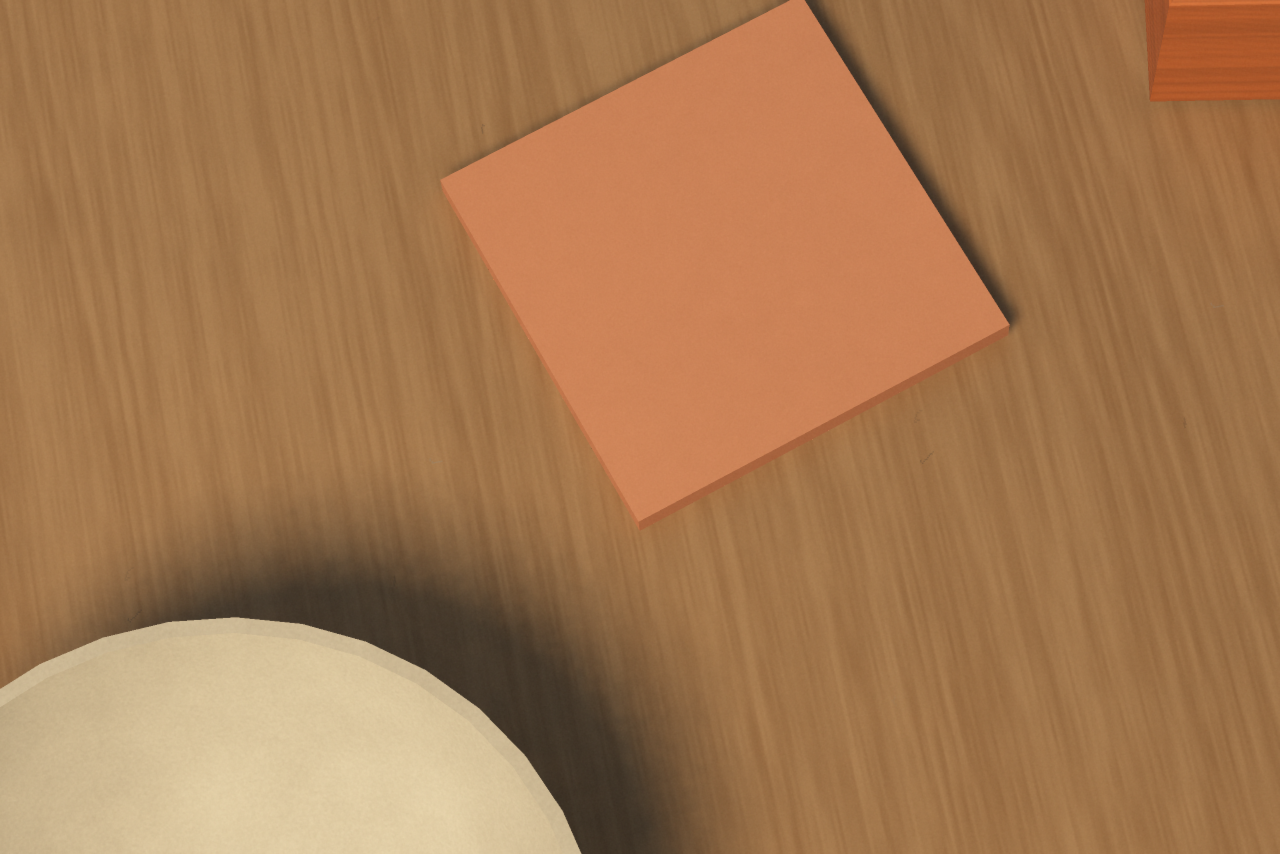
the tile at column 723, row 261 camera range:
0.75 meters
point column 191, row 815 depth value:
0.71 meters
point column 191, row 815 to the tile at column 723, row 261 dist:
0.15 meters
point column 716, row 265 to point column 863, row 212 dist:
0.03 meters
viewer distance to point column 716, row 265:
0.75 meters
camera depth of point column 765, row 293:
0.75 meters
